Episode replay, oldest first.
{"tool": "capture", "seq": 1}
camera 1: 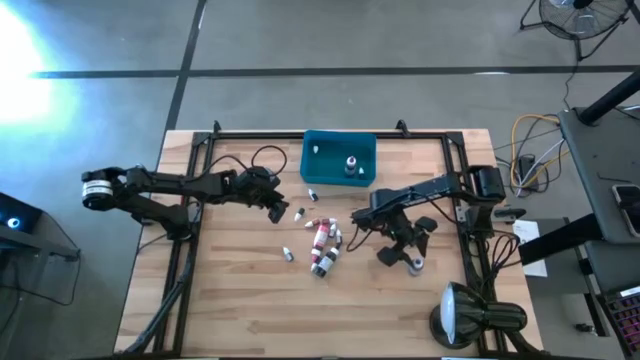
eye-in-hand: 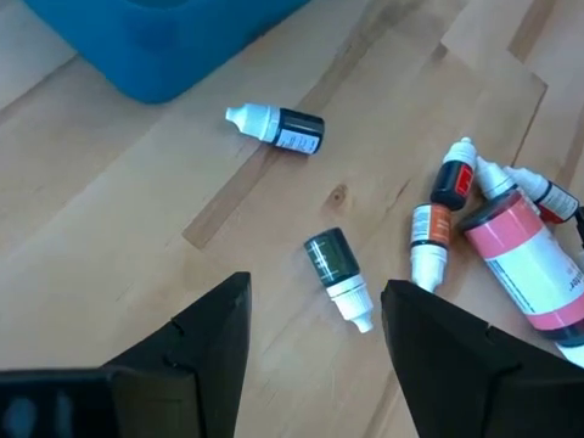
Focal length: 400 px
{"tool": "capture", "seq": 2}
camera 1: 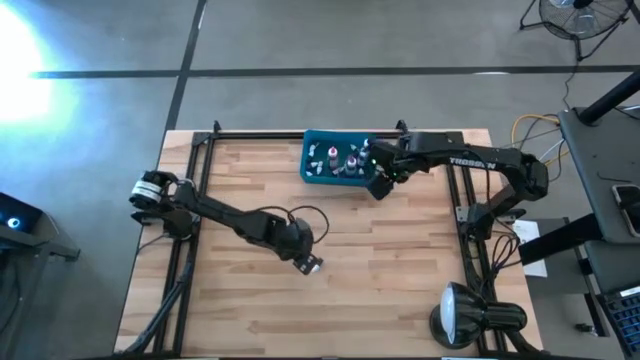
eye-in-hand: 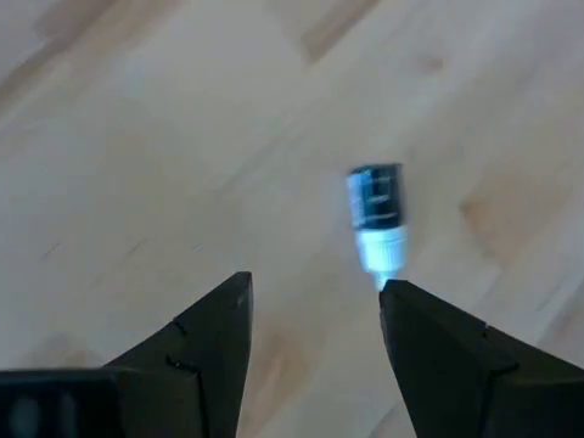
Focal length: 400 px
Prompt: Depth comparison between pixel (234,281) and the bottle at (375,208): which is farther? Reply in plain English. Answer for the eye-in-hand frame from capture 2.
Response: That would be the bottle at (375,208).

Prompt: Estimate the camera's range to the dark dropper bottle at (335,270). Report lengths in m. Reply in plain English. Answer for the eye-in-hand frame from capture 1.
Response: It's 0.177 m away.

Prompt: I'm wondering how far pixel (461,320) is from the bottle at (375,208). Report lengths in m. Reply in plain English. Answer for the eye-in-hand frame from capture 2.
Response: Best guess: 0.072 m.

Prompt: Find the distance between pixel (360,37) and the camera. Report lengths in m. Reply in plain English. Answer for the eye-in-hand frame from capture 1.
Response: Maybe 0.253 m.

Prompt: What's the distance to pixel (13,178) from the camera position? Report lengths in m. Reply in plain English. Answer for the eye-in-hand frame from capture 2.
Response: I'd say 0.118 m.

